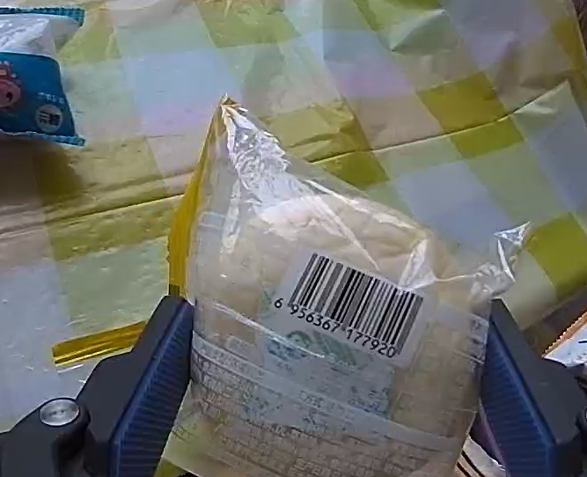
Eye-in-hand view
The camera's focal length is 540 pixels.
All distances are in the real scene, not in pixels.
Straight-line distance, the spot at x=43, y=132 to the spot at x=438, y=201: 0.195m.
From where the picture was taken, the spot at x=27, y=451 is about 0.070m away.
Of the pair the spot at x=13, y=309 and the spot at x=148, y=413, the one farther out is the spot at x=13, y=309.
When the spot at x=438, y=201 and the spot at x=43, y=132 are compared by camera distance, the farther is the spot at x=438, y=201.
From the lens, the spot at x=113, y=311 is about 0.200m away.
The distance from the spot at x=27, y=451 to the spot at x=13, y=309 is 0.134m.
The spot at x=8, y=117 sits 0.197m from the camera.
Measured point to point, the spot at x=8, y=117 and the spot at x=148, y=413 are 0.161m apart.
